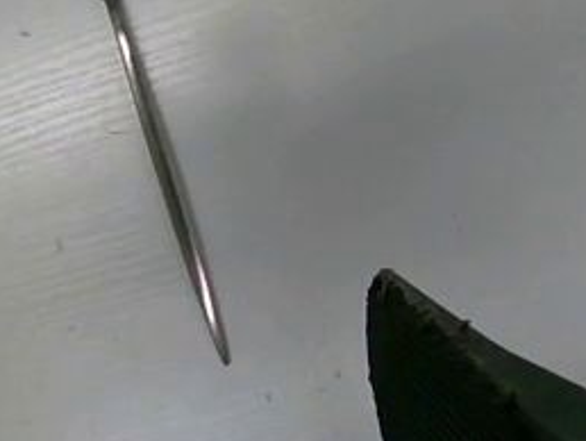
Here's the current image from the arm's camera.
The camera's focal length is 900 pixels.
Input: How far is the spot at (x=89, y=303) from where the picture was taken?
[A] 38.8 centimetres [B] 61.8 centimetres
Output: A
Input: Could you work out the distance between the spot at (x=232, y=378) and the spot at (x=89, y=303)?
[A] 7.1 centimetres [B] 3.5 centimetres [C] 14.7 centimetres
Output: A
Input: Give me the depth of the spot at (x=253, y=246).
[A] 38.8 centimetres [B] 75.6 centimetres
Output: A
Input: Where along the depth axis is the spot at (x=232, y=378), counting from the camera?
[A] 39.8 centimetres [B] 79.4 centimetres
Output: A
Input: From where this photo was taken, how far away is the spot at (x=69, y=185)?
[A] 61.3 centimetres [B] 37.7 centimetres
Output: B
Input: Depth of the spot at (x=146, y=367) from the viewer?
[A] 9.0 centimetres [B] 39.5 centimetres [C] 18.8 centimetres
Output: B
